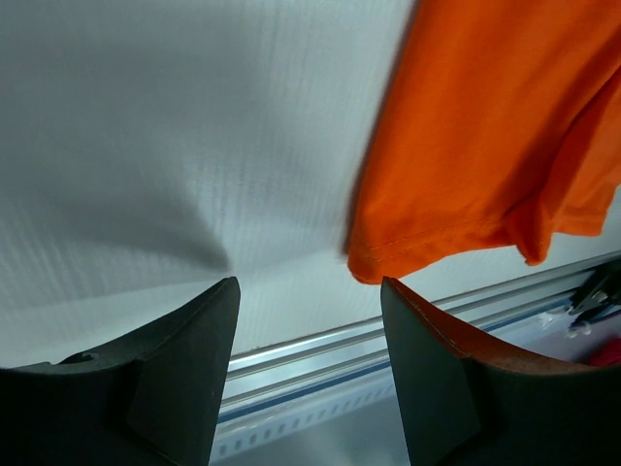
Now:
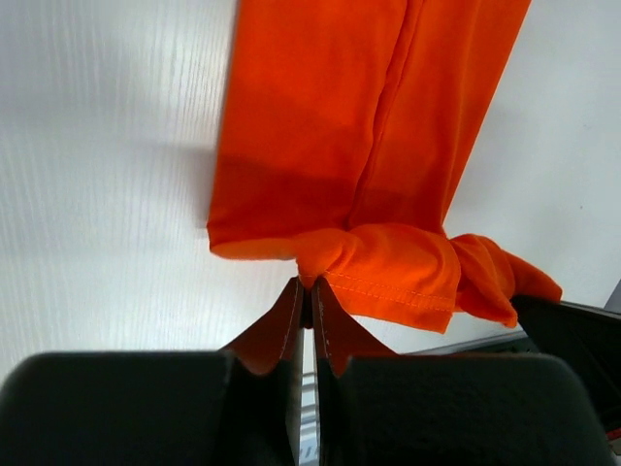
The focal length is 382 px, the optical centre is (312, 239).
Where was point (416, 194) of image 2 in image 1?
out of view
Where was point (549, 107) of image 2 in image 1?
out of view
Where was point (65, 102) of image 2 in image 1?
out of view
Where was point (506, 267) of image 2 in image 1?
out of view
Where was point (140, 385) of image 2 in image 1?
on the gripper
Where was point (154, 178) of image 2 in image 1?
out of view
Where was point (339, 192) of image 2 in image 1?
out of view
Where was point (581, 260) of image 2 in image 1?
out of view
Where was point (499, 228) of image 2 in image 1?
out of view
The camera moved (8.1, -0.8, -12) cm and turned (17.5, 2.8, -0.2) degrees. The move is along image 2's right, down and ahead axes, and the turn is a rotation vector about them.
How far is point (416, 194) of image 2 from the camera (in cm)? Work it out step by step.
In image 1: out of view, so can't triangulate
Estimated depth ≈ 30.6 cm
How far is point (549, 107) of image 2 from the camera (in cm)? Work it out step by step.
In image 1: out of view, so can't triangulate
Estimated depth ≈ 33.5 cm
